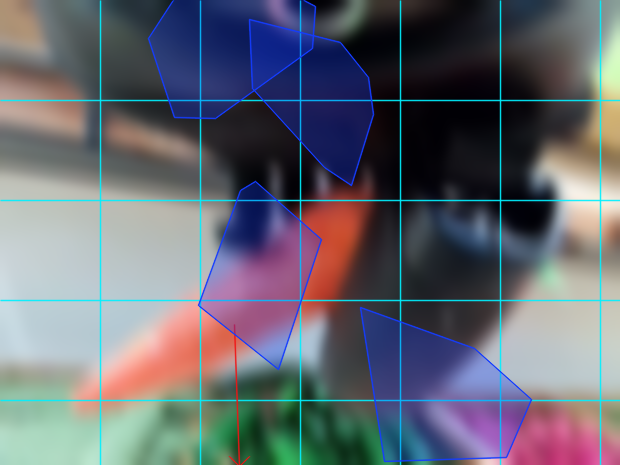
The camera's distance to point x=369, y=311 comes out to seven centimetres.
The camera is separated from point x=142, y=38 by four centimetres.
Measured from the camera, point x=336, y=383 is nine centimetres away.
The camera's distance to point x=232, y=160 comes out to eight centimetres.
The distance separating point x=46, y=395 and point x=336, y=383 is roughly fifty-one centimetres.
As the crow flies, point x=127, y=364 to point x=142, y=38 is twelve centimetres.
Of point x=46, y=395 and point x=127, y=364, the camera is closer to point x=127, y=364.
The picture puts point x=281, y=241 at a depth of eleven centimetres.
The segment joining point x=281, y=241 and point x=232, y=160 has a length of four centimetres.
